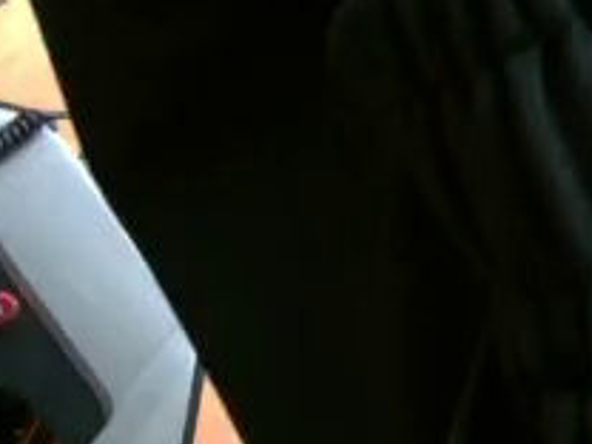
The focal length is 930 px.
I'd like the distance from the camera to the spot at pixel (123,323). 90.5 centimeters.
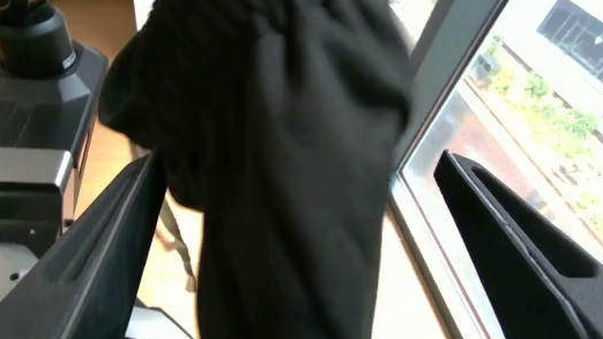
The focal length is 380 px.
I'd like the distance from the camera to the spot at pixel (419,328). 134.1 centimeters.
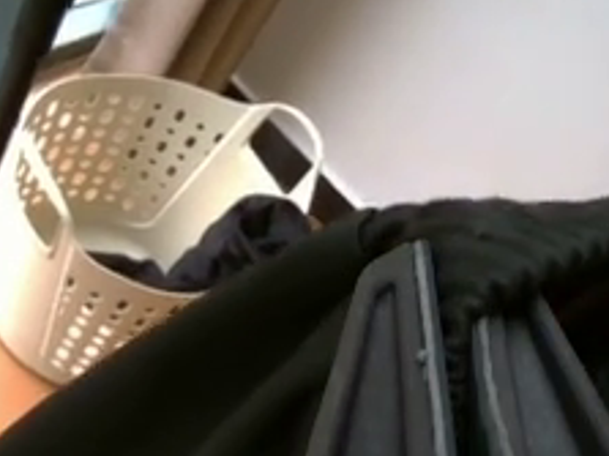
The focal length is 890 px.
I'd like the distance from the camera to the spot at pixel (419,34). 162.6 centimeters.
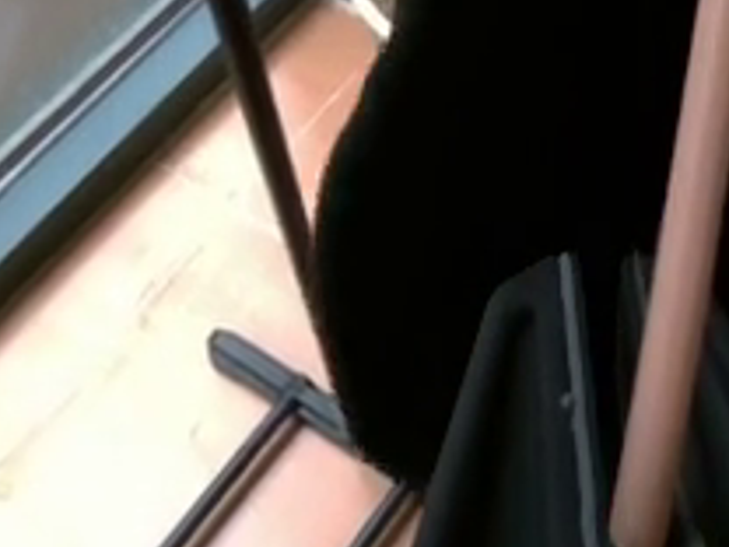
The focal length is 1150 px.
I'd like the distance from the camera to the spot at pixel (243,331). 140.7 centimeters.
